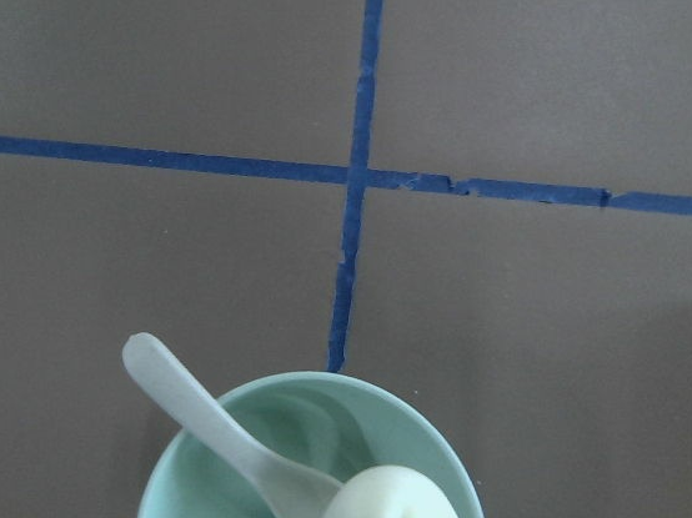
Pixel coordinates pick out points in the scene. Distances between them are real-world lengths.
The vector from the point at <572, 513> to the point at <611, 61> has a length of 0.23 m.
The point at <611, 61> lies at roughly 0.31 m from the camera.
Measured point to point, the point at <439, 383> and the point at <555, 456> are 0.06 m apart.
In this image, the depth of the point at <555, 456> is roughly 0.27 m.
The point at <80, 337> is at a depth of 0.30 m.
